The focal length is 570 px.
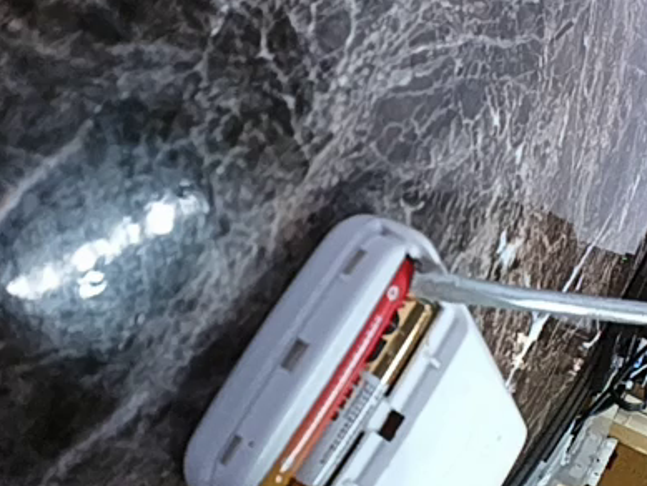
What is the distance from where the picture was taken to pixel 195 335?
3.01 inches

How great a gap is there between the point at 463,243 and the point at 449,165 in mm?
24

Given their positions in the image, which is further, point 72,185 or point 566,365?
point 566,365

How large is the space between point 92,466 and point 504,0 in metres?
0.121

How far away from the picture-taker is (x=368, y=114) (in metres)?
0.090

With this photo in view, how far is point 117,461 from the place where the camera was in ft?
0.236

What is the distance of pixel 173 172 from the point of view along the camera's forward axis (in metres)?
0.066

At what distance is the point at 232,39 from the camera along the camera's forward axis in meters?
0.066

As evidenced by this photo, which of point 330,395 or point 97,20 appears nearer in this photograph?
point 97,20

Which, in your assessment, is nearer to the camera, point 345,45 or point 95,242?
point 95,242

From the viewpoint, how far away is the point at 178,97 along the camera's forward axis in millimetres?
63

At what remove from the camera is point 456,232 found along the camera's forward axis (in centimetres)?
12.9

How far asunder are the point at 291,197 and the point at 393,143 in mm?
25

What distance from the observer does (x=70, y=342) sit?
0.061 m

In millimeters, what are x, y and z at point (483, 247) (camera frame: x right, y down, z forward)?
(41, 1, 143)

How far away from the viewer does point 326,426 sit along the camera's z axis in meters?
0.087

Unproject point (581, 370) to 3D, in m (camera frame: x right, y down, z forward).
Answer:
(0.169, 0.082, 0.342)

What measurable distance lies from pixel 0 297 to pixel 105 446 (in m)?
0.028

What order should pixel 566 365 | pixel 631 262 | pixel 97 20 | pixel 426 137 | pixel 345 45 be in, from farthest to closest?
pixel 631 262 → pixel 566 365 → pixel 426 137 → pixel 345 45 → pixel 97 20

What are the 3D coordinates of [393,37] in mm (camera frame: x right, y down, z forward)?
(12, -34, 90)

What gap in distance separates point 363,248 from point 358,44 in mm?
31

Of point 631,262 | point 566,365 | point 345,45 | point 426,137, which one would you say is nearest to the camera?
point 345,45

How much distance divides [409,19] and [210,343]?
0.062m
